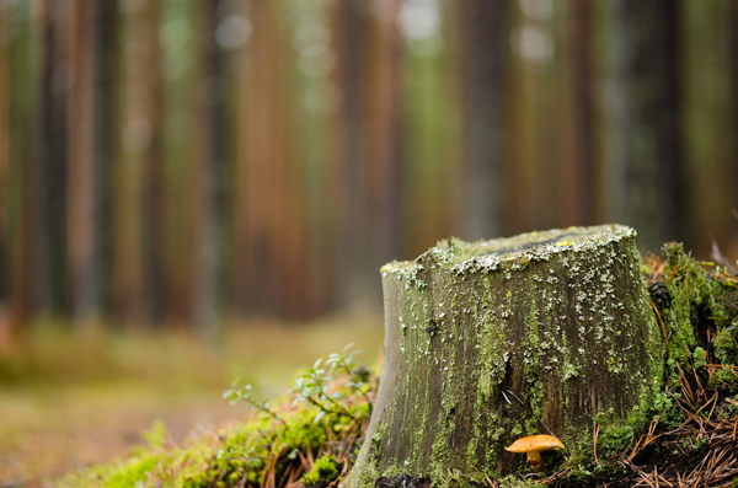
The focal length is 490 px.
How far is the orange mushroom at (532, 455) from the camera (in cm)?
143.9
